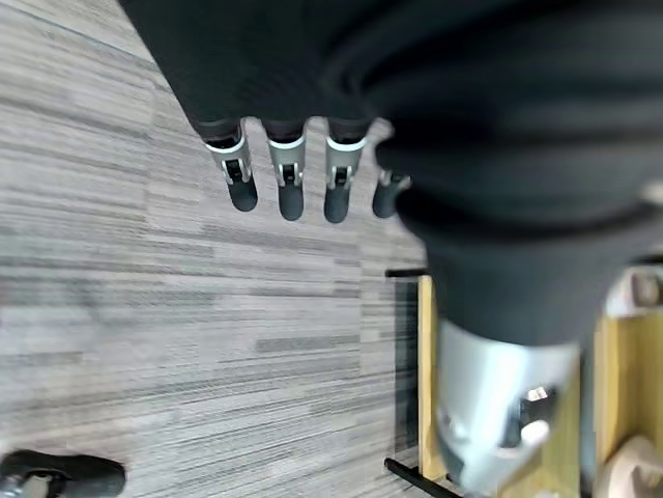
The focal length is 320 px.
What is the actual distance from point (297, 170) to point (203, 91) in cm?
7.8

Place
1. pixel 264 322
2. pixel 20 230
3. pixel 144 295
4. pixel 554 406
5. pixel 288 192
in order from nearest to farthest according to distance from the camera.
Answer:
pixel 554 406 < pixel 288 192 < pixel 20 230 < pixel 144 295 < pixel 264 322

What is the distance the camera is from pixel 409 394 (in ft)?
3.419

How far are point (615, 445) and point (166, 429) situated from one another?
0.887 m

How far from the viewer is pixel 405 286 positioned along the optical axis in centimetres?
104.6

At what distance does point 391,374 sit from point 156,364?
64.9 cm

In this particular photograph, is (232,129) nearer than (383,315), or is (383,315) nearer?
(232,129)

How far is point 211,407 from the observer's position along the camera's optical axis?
638 mm

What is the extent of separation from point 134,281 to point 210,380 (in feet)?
0.770

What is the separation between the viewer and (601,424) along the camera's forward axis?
25.21 inches

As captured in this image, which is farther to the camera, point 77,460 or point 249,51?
point 77,460

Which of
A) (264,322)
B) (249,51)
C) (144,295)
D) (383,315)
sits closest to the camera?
(249,51)

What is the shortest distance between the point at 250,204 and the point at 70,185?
1.677 ft

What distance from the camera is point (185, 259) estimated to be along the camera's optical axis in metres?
0.610

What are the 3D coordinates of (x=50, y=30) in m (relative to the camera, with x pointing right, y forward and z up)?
(-0.447, 0.489, 0.369)

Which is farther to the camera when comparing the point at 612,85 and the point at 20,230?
the point at 20,230

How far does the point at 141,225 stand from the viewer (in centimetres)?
56.4

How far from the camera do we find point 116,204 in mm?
540

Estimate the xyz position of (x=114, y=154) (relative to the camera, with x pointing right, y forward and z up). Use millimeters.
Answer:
(-372, 539, 190)

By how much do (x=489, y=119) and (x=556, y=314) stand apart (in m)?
0.049

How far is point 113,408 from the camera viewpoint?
53.6 centimetres

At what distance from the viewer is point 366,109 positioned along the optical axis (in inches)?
2.79

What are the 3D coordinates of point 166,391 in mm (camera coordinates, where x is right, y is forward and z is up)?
(-311, 586, -222)
